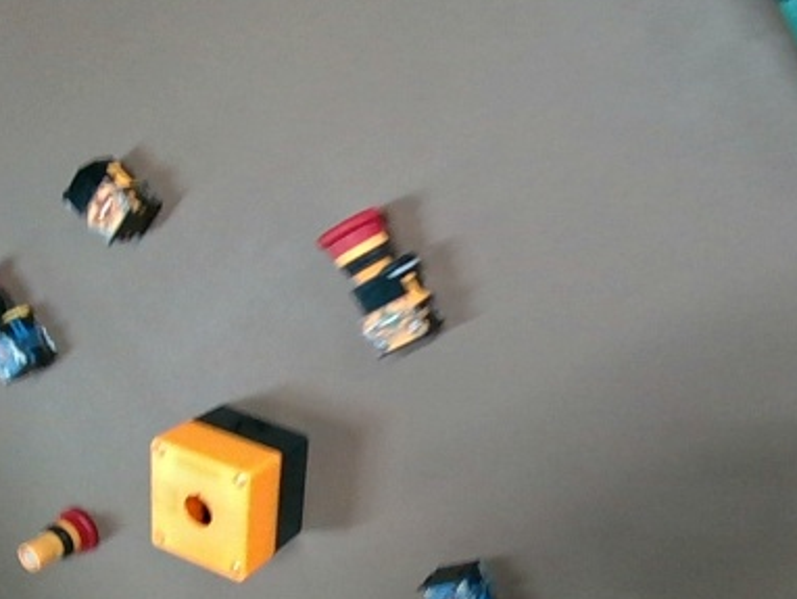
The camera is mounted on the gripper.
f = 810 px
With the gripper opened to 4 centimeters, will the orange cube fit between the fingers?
No
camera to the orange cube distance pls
Roughly 47.5 centimeters
